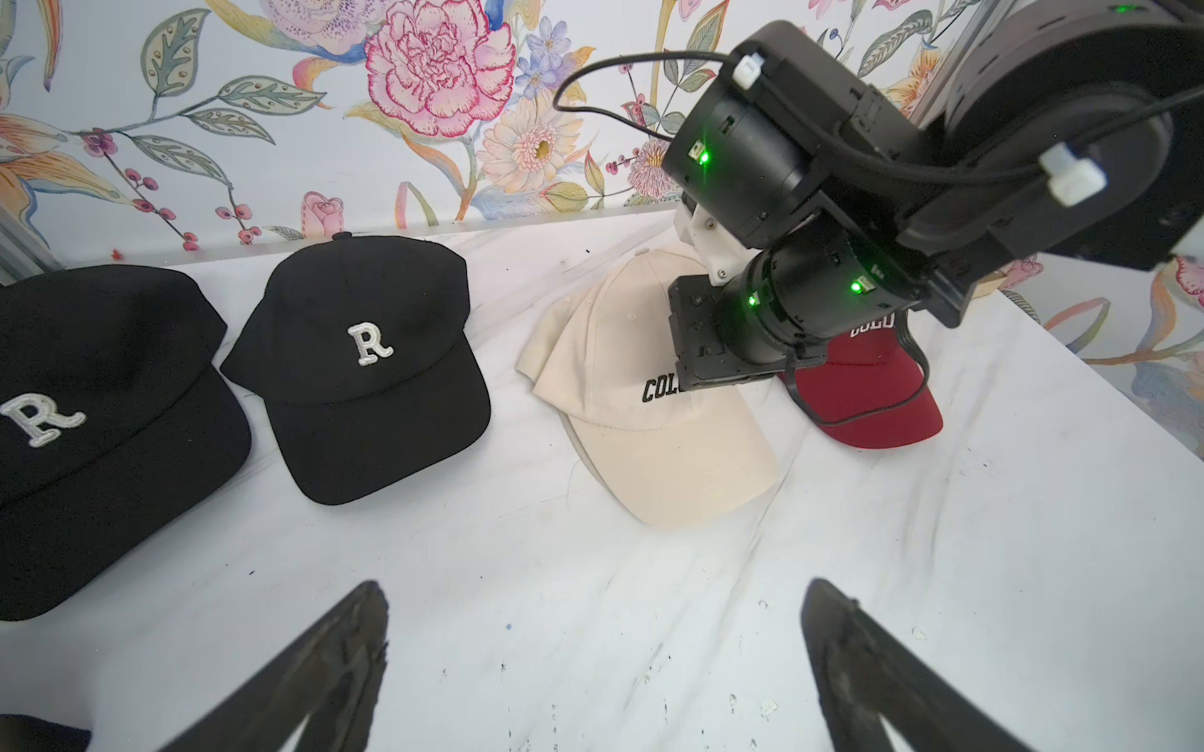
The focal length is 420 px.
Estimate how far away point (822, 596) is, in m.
0.088
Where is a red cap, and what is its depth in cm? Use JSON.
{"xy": [867, 377], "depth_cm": 41.8}
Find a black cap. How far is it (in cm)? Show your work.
Pixel: (353, 356)
Endpoints: (311, 246), (415, 471)
Span in pixels = sqrt((415 - 311)^2 + (471 - 246)^2) = 248 px
True span: about 19.8 cm
Distance = focal length * true span / span in pixels = 420 * 19.8 / 248 = 33.5 cm
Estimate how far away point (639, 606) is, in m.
0.310
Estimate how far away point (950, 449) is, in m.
0.426
